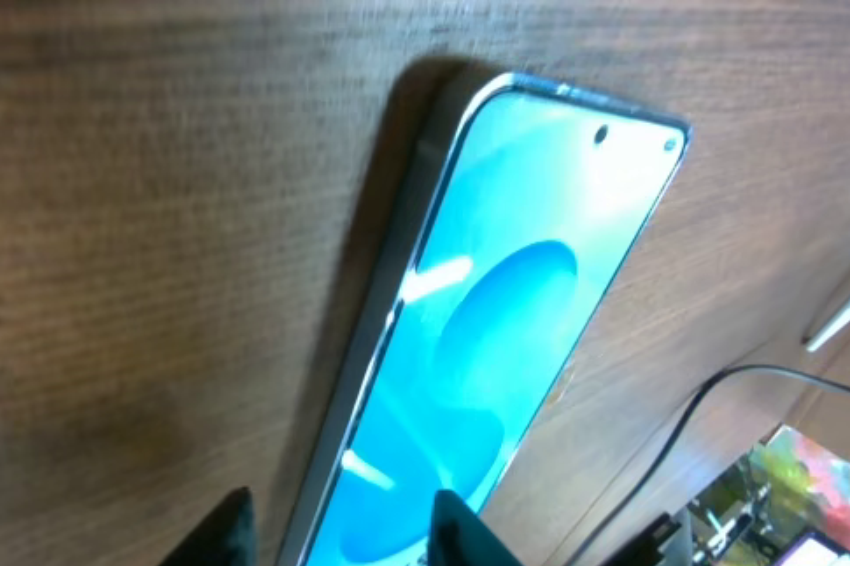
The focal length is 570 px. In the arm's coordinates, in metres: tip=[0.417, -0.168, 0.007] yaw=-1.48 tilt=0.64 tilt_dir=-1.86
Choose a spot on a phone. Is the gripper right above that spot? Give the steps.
Phone: pixel (547, 160)
Where the gripper would land: (286, 438)
Gap right in the image ~ 0.047 m
Gap up in the image ~ 0.048 m
Image right, in the arm's axes = (cos(yaw), sin(yaw)) = (cos(-1.48), sin(-1.48)) = (0.091, -0.996)
Image up, in the arm's axes = (-sin(yaw), cos(yaw)) = (0.996, 0.091)
Move = gap right * image right + gap up * image up = 0.047 * (0.091, -0.996) + 0.048 * (0.996, 0.091) = (0.052, -0.042) m
Goal = tip + move = (0.417, -0.168) + (0.052, -0.042) = (0.469, -0.210) m
Distance to move = sqrt(0.052**2 + (-0.042)**2) = 0.067 m
Lined up (within 0.02 m)? 0.067 >= 0.02, so no
